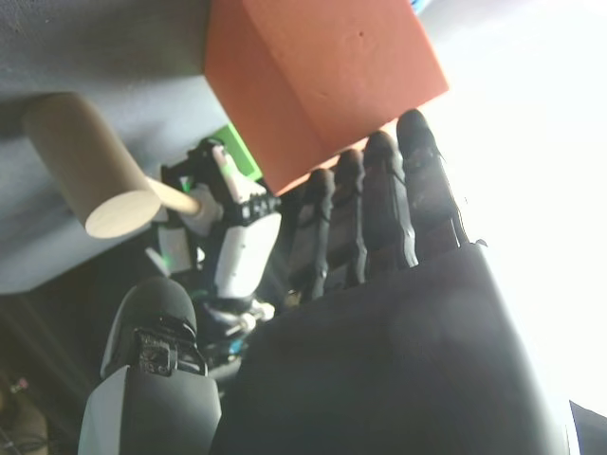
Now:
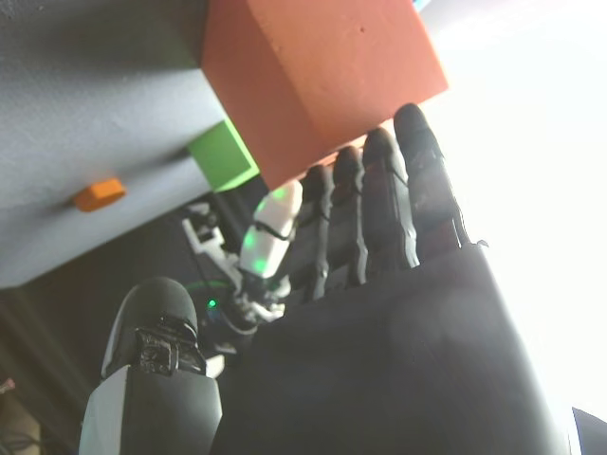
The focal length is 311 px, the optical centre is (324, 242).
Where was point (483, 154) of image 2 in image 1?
[486, 154]
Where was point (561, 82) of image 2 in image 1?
[564, 80]
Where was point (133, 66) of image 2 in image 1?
[137, 75]
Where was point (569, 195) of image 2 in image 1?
[575, 193]
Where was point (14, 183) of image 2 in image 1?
[23, 190]
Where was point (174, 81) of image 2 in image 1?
[177, 87]
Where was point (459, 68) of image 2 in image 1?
[461, 68]
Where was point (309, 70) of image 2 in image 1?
[309, 75]
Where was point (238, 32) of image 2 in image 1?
[239, 39]
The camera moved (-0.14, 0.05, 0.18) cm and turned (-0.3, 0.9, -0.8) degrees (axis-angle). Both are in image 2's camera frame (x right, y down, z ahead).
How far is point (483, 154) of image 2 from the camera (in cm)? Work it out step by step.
In image 1: (486, 154)
Lens distortion: small
Corrected for the turn = (486, 154) rotated by (0.3, -0.9, 0.8) degrees = (481, 155)
Parallax in x = 481 - 483 = -2 px, too small to triangulate
Estimated depth: about 64.6 cm
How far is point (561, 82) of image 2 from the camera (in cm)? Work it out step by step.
In image 1: (564, 80)
Lens distortion: small
Corrected for the turn = (564, 80) rotated by (0.3, -0.9, 0.8) degrees = (559, 83)
Parallax in x = 559 - 561 = -2 px, too small to triangulate
Estimated depth: about 53.6 cm
